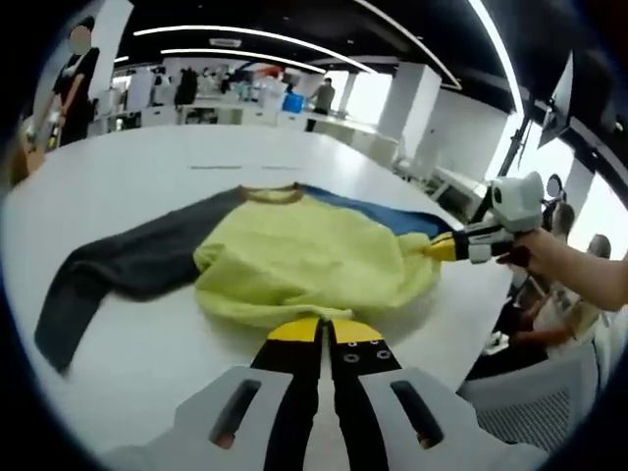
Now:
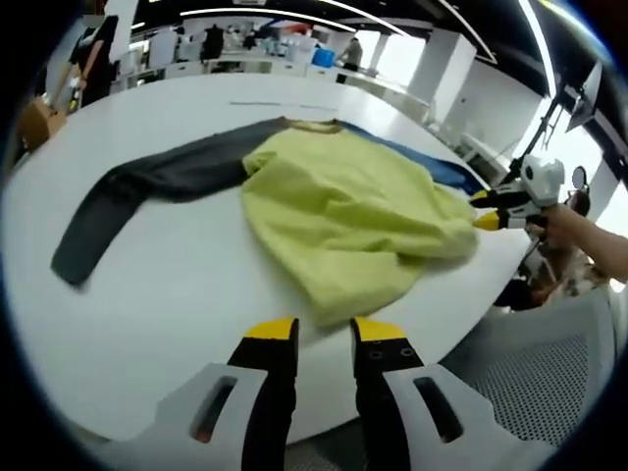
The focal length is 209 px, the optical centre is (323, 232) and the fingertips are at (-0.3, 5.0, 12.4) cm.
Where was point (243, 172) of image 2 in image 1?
[195, 267]
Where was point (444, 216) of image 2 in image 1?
[408, 287]
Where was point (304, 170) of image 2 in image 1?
[254, 266]
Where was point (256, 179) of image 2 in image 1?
[207, 278]
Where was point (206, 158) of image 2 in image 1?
[160, 247]
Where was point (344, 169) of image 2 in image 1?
[301, 251]
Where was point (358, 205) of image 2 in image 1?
[315, 297]
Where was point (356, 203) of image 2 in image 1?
[312, 295]
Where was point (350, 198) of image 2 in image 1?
[306, 291]
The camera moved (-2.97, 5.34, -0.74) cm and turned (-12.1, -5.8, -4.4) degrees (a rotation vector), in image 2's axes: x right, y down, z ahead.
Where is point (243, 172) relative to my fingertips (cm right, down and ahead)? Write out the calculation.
In image 1: (195, 267)
Lens distortion: too large to triangulate
Depth by eye ≈ 22.2 cm
Right of the camera ≈ -9.2 cm
Down from the camera ≈ -6.9 cm
Offset = (right, down, depth) - fingertips = (-9.2, -6.9, 22.2) - (-0.3, 5.0, 12.4) = (-8.9, -11.9, 9.8) cm
Between the fingers? no
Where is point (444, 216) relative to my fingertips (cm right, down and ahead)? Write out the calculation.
In image 1: (408, 287)
Lens distortion: too large to triangulate
Depth by eye ≈ 26.6 cm
Right of the camera ≈ 17.7 cm
Down from the camera ≈ -2.3 cm
Offset = (right, down, depth) - fingertips = (17.7, -2.3, 26.6) - (-0.3, 5.0, 12.4) = (18.0, -7.3, 14.2) cm
Between the fingers? no
